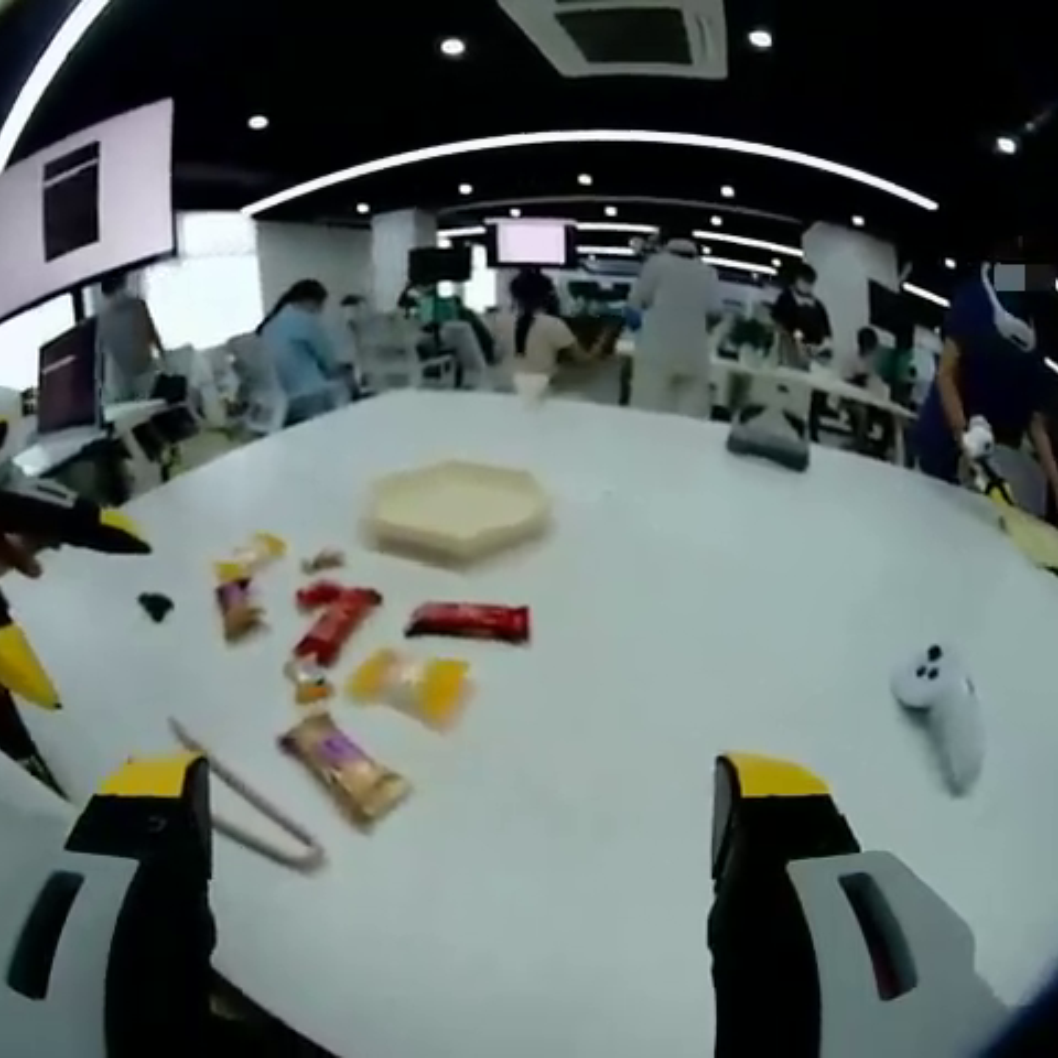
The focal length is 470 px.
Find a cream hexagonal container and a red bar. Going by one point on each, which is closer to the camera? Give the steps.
Cream hexagonal container: at (457, 510), depth ≈ 53.7 cm
Red bar: at (466, 622), depth ≈ 34.9 cm
Comparison: 34.9 < 53.7
Closer: red bar
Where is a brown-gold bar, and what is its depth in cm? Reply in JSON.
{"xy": [342, 765], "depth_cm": 23.0}
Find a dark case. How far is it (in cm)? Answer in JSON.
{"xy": [770, 437], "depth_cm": 69.8}
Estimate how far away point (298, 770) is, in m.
0.243
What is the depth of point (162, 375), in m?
2.080
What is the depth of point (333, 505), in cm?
57.6
